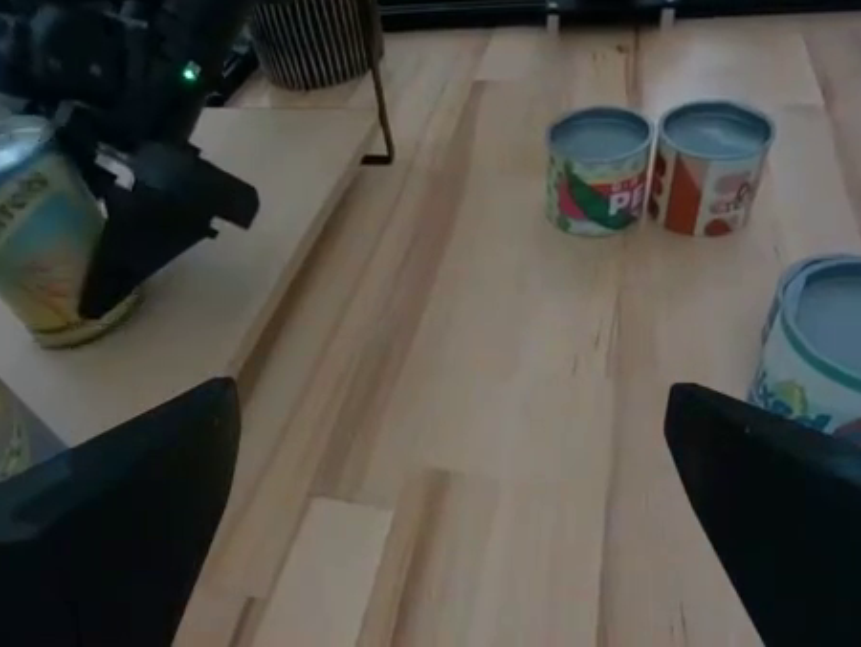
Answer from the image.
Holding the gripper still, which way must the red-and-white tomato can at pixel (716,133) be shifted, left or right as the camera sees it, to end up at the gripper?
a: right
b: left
b
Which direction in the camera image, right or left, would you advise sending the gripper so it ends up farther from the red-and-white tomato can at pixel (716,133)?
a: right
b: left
b
